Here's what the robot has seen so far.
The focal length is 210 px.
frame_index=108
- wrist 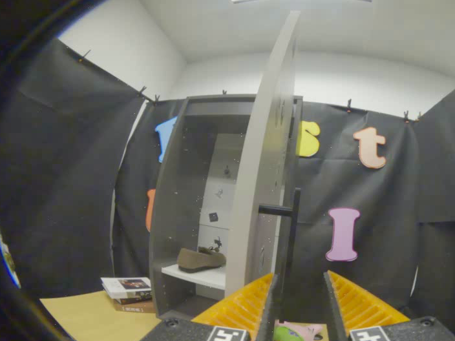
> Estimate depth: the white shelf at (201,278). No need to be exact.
~549 millimeters
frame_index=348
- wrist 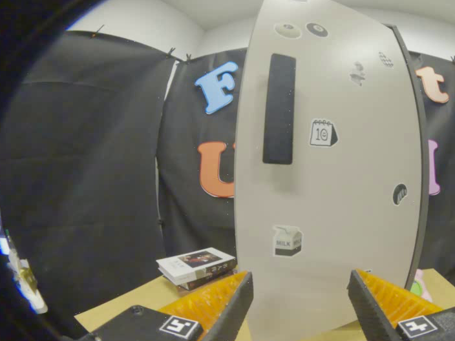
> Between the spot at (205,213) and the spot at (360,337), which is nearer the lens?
the spot at (360,337)
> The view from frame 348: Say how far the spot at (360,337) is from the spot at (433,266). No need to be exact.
~886 millimeters
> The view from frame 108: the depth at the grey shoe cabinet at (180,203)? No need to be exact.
~728 millimeters
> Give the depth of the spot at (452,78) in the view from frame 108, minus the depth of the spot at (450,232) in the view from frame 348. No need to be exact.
446 millimeters
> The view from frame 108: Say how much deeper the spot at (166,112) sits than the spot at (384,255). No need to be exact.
~666 millimeters
